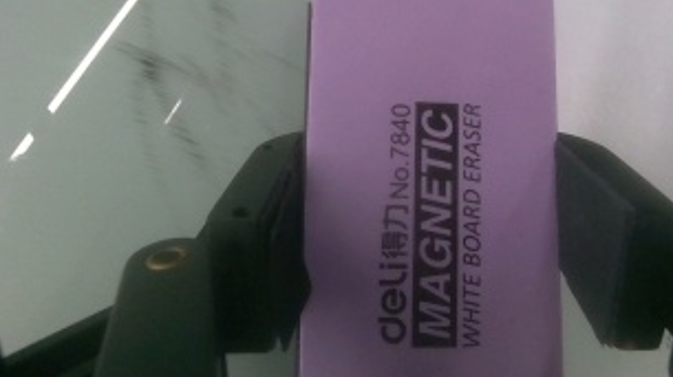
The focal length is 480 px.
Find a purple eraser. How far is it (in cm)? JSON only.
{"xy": [433, 314], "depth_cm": 7.9}
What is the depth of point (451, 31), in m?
0.086
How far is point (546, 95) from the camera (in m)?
0.086
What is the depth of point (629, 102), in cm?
26.5
